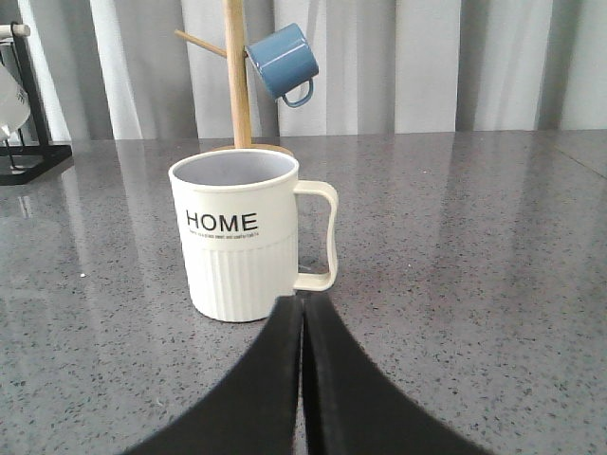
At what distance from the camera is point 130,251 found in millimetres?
395

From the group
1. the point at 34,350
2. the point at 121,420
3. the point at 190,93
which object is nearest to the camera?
the point at 121,420

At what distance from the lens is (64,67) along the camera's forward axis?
732 mm

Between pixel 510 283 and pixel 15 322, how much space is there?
13.18 inches

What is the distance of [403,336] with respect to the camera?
0.915ft

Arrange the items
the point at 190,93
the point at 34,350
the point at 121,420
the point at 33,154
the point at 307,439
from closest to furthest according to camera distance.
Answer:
the point at 307,439 < the point at 121,420 < the point at 34,350 < the point at 33,154 < the point at 190,93

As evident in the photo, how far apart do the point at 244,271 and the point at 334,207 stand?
0.07 metres

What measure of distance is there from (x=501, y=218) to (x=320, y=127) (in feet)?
1.19

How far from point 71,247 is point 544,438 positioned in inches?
14.62

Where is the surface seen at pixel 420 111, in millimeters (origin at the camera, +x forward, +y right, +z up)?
(723, 185, 162)

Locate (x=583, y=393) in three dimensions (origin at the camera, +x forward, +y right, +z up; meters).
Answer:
(0.239, 0.144, -0.090)

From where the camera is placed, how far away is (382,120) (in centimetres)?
74.2

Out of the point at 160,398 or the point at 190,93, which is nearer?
the point at 160,398

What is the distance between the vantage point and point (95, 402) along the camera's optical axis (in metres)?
0.24

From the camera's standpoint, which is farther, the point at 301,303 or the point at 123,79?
the point at 123,79

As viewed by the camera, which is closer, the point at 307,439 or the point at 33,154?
the point at 307,439

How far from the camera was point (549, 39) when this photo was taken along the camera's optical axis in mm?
675

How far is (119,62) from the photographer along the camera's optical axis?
2.344ft

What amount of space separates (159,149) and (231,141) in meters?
0.11

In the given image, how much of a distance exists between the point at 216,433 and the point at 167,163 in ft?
1.95

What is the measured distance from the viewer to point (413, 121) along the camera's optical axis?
73.1 centimetres

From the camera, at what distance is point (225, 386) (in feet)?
0.25

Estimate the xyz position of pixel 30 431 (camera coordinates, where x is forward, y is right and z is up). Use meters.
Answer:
(0.222, -0.128, -0.102)
